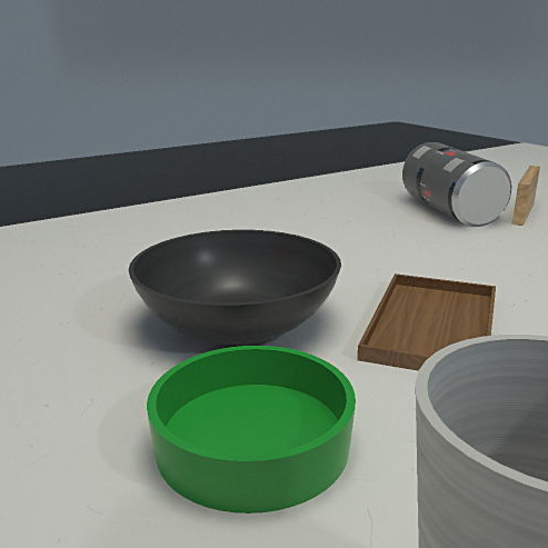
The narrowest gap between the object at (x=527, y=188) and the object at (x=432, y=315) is 201 millimeters.
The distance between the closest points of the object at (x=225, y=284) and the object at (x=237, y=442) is 21 millimeters.
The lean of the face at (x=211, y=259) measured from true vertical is 31°.
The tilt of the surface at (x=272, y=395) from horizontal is 0°.
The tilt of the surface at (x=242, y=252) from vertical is 27°.
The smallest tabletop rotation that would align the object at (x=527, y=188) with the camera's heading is 28°.
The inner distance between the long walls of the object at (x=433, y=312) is 71 millimeters.
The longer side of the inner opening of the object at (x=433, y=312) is 120 millimeters.
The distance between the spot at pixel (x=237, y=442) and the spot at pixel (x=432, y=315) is 197 millimeters.
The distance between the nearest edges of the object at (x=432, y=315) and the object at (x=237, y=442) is 54 millimeters.
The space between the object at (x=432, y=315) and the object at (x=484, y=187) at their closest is 163 millimeters.
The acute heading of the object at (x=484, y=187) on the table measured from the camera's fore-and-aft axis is 14°.
